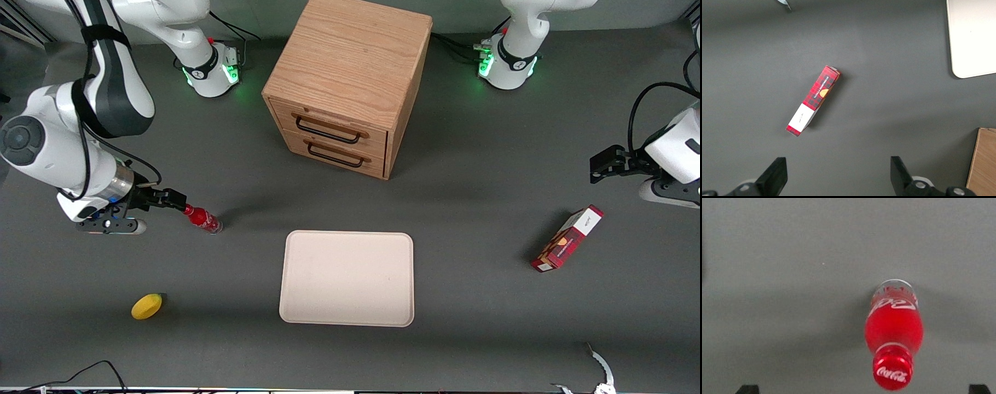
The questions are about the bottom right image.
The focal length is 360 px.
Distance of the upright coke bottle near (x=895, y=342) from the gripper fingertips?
About 96 mm.
